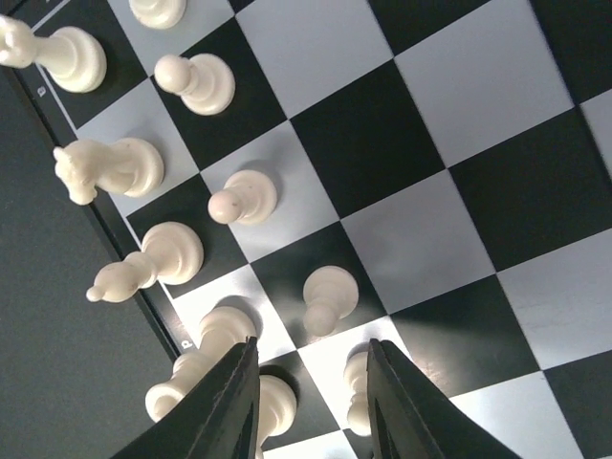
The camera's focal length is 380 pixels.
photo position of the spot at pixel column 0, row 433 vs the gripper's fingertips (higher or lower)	lower
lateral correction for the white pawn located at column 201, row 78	left
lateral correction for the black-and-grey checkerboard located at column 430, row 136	right
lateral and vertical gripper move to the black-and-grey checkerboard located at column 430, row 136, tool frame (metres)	right 0.030; up 0.051
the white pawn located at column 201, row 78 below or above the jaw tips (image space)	above
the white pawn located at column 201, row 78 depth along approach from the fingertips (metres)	0.031
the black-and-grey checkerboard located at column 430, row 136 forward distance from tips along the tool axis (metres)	0.027
